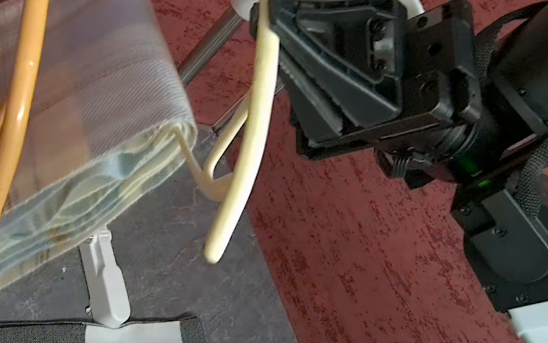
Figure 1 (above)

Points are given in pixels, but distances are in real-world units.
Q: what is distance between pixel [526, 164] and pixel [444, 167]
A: 4.2 centimetres
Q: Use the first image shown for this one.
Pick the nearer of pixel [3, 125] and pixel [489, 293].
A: pixel [3, 125]
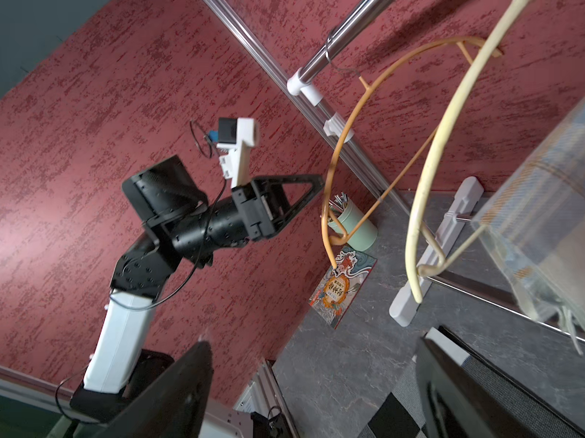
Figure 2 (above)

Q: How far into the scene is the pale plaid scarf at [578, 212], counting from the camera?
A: 19.5 centimetres
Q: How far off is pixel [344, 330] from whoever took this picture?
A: 68.1 centimetres
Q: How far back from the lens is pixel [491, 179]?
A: 56.7 centimetres
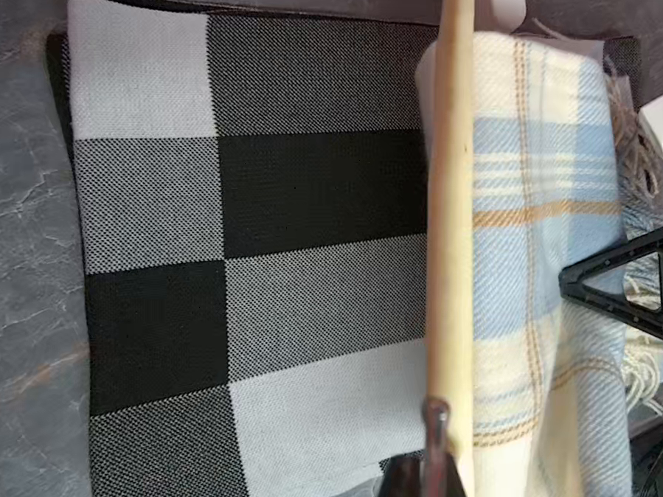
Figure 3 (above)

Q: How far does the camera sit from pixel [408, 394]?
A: 37.1 centimetres
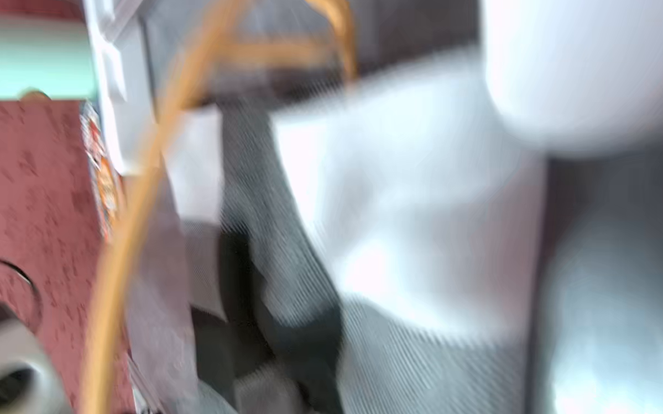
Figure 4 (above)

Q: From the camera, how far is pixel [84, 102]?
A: 57.3 centimetres
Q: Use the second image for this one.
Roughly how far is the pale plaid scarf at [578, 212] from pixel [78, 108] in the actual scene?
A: 92.5 centimetres
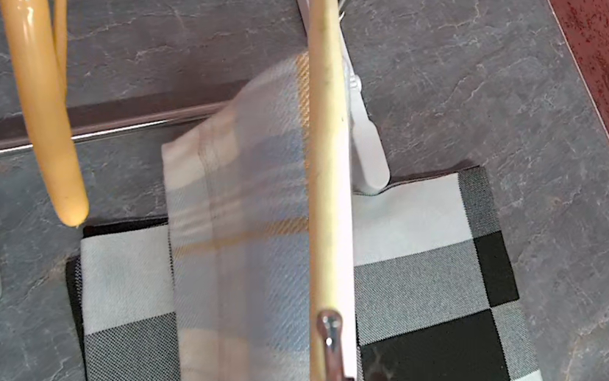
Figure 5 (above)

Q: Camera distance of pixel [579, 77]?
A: 70.2 centimetres
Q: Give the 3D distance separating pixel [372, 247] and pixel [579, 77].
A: 43.4 centimetres
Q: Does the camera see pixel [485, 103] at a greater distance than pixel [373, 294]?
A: yes
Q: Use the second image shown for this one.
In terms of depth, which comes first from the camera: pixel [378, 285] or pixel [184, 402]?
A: pixel [184, 402]
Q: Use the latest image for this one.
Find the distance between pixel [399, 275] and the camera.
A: 55.3 centimetres
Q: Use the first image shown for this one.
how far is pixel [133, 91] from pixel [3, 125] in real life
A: 7.0 centimetres
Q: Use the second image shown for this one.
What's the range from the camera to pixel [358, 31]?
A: 27.1 centimetres
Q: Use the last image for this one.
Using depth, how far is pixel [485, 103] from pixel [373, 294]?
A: 29.3 centimetres
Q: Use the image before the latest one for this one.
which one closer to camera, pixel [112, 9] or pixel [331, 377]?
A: pixel [331, 377]
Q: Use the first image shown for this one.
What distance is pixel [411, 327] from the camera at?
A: 83.1 centimetres
